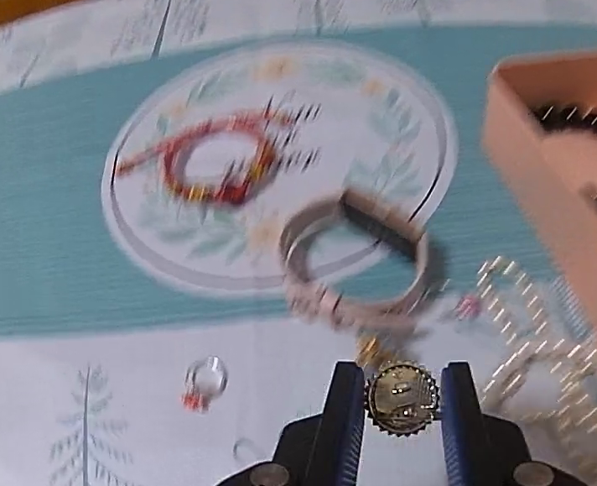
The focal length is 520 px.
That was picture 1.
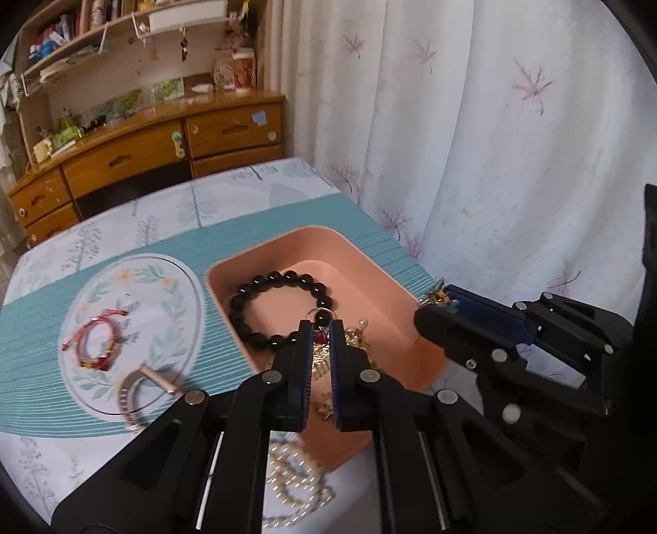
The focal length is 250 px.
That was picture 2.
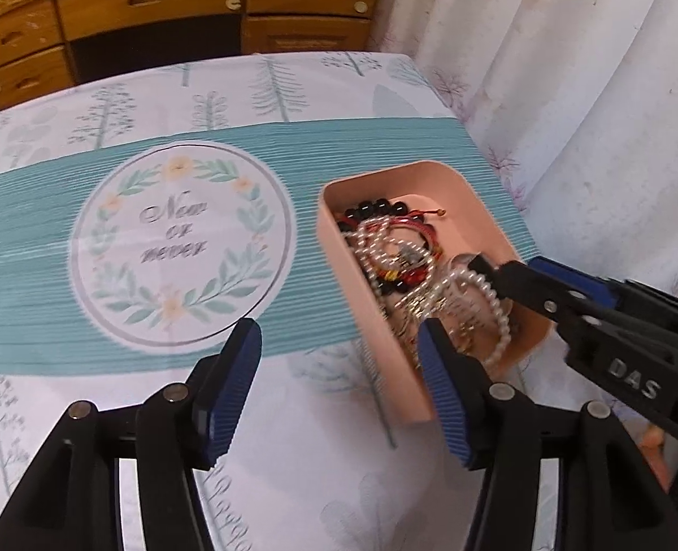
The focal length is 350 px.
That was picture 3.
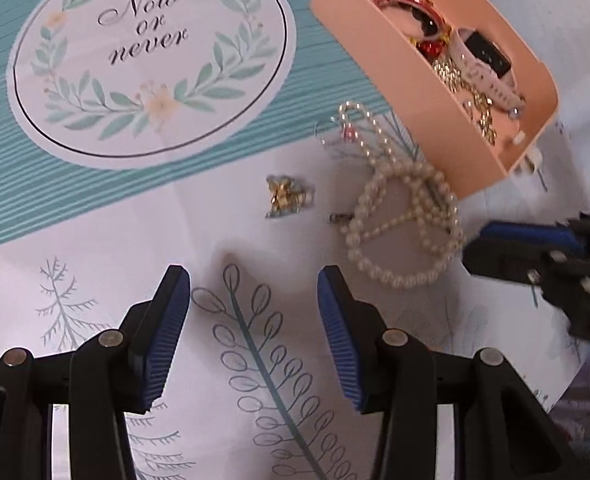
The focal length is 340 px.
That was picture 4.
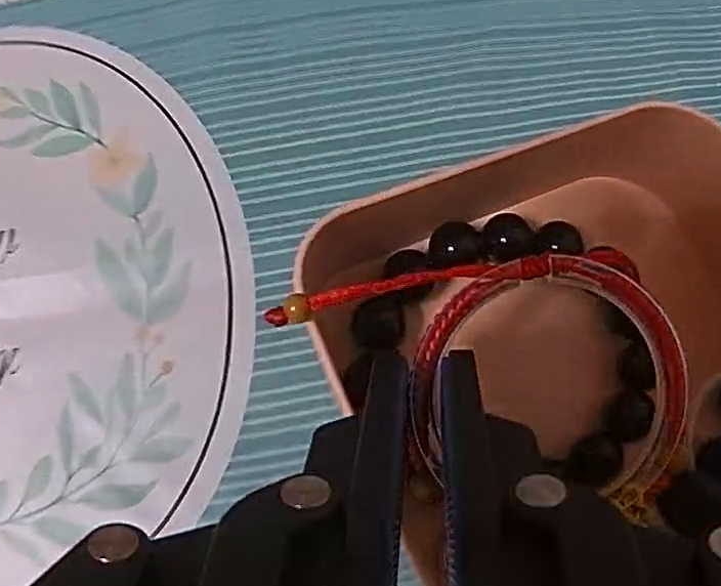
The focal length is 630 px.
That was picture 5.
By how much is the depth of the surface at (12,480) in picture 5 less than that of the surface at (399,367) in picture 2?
2.9 cm
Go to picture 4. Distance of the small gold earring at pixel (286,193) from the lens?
16.4 cm
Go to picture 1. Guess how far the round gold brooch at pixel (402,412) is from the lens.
11.7 cm
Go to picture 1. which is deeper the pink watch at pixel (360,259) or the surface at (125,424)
the pink watch at pixel (360,259)
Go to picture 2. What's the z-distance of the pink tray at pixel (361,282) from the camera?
24.2 cm
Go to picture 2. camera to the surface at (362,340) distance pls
21.1 cm
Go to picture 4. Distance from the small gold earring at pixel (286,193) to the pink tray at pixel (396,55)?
10.3 cm
